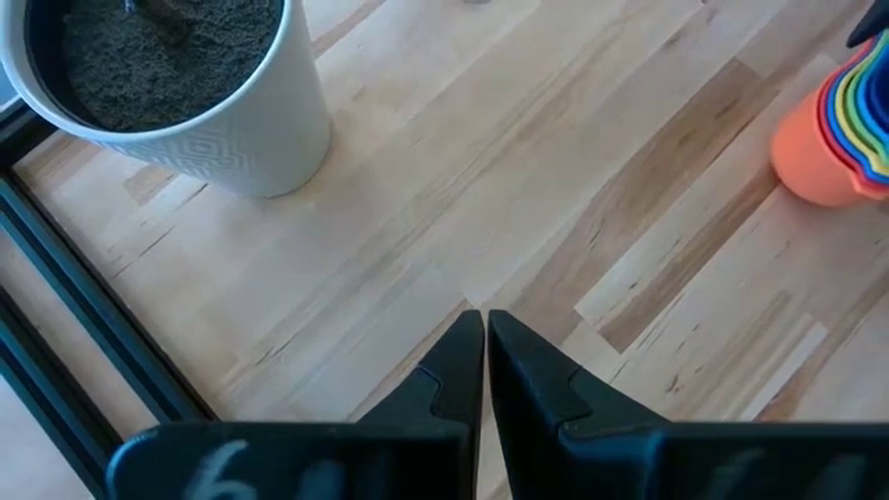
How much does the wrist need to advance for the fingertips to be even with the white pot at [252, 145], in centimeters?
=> 13.8 cm
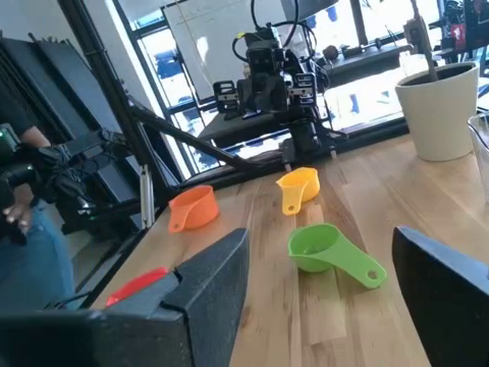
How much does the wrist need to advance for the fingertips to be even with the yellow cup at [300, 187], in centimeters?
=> 41.3 cm
